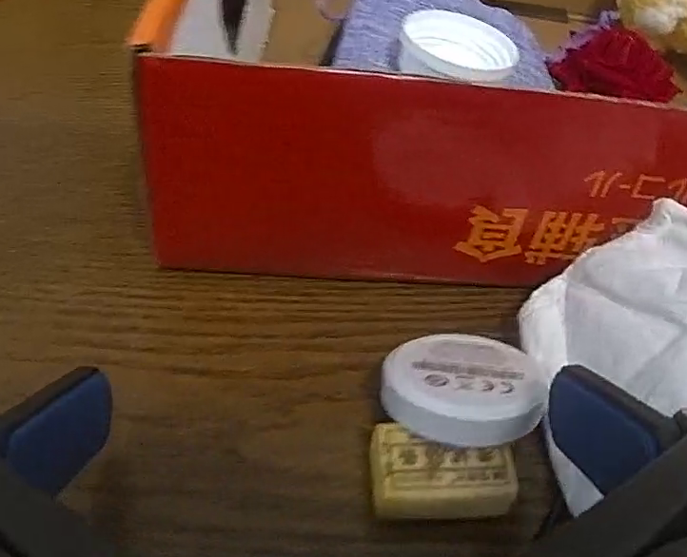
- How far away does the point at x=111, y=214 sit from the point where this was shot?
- 8.8 inches
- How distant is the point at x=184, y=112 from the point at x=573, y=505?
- 5.2 inches
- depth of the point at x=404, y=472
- 6.1 inches
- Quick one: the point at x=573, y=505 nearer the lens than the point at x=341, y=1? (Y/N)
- Y
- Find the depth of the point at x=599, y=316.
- 6.8 inches
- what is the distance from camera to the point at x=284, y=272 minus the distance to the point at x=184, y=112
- 1.6 inches
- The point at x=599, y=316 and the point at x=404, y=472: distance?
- 2.5 inches
